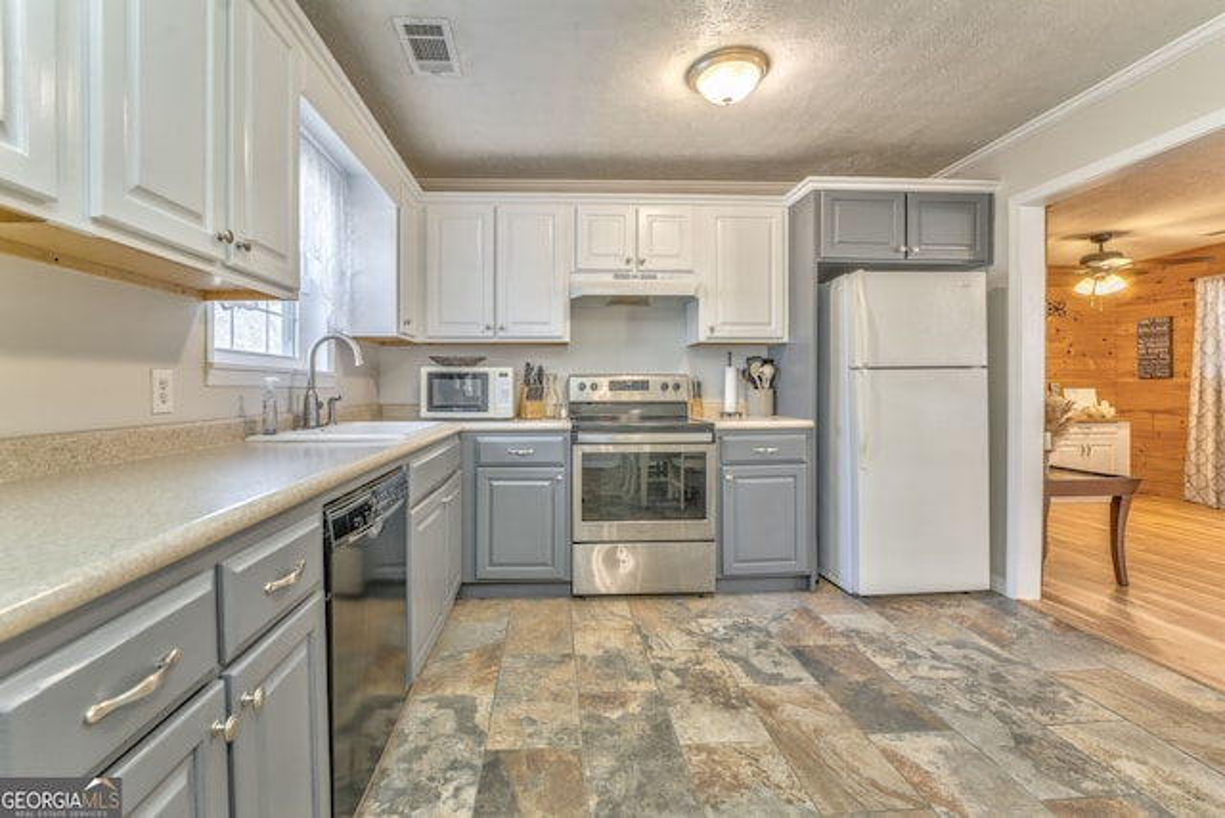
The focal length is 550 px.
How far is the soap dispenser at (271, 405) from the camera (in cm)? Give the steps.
Endpoints: (270, 377), (269, 435)
Physical size ≈ 21.0 cm
Apparent size = √((270 - 269)² + (435 - 377)²) = 58 px
Depth = focal length × physical size / apparent size = 550 × 21.0 / 58 = 199.1 cm
